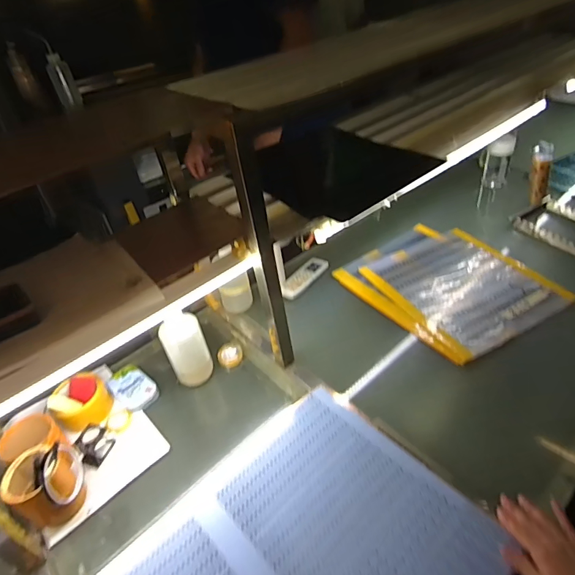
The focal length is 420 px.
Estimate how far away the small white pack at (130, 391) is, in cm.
84.6
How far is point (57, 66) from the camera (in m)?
1.494
